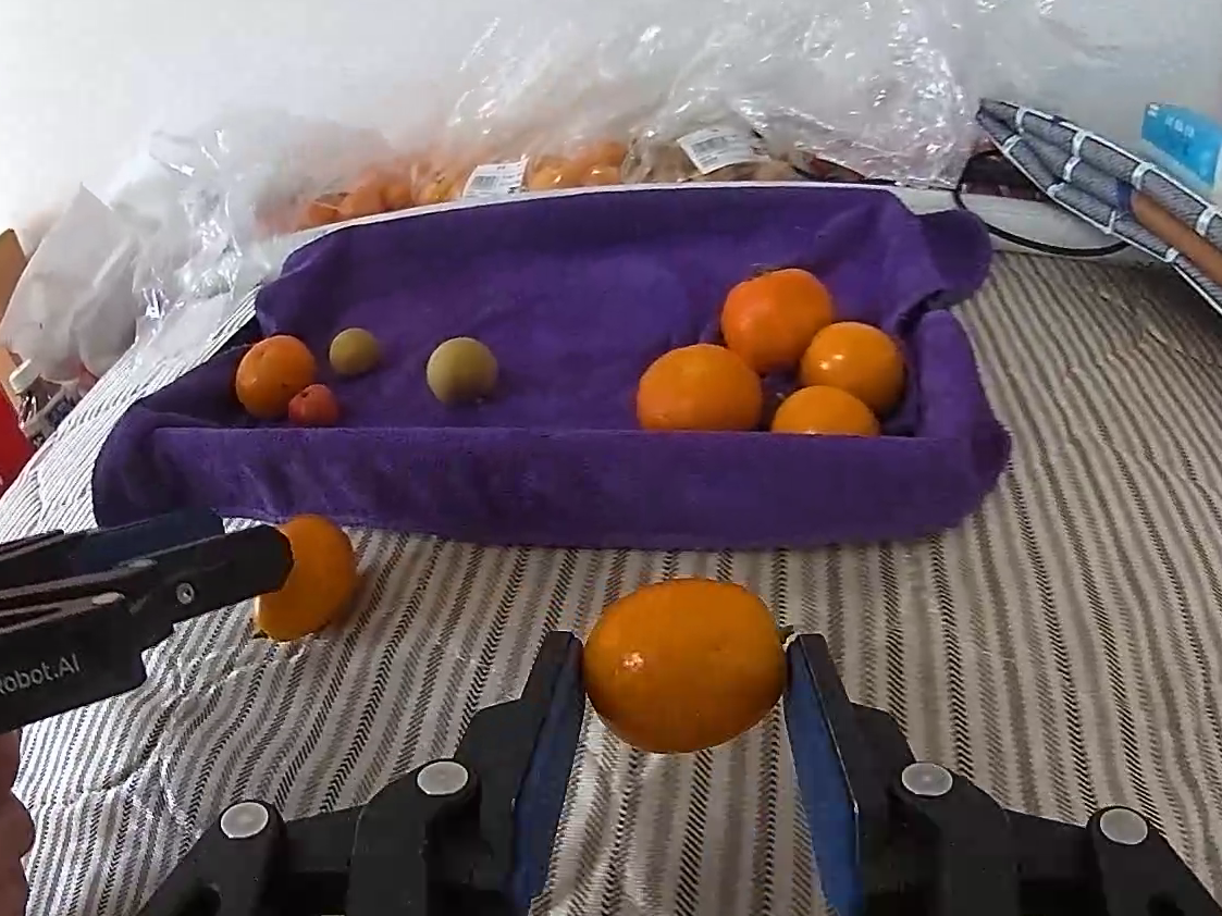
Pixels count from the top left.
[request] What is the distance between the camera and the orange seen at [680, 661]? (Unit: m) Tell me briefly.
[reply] Relative to the camera, the orange seen at [680, 661] sits at a depth of 0.106 metres.
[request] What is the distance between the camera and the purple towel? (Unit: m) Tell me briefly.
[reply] Relative to the camera, the purple towel sits at a depth of 0.316 metres.
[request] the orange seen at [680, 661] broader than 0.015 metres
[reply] yes
